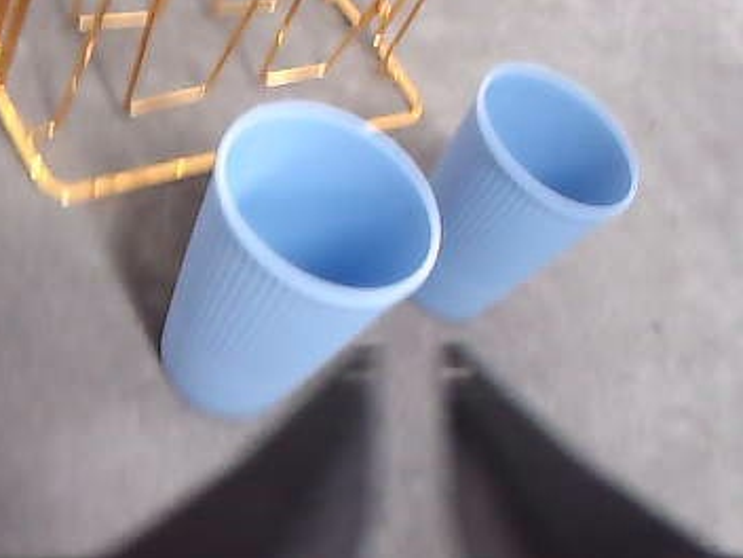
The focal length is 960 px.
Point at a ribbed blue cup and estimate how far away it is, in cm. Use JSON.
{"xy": [558, 170], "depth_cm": 46.3}
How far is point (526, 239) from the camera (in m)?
0.41
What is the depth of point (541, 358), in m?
0.49
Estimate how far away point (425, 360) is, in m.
0.45
